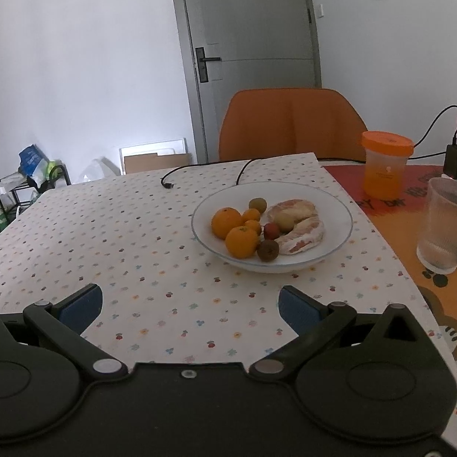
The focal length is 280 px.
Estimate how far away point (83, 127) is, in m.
1.720
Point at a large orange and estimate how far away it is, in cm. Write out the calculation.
Position in the image: (225, 219)
Edges: (212, 231), (238, 211)
Size in pixels = √((238 - 212)² + (231 - 211)²) = 33 px
Actual size ≈ 4.0 cm
Distance = focal length × actual size / size in pixels = 280 × 4.0 / 33 = 33.9 cm
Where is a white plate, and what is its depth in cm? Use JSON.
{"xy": [338, 221], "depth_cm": 31.1}
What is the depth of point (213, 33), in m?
1.373
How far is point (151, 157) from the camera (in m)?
1.740
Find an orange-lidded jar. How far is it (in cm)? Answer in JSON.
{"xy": [389, 152], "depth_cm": 34.2}
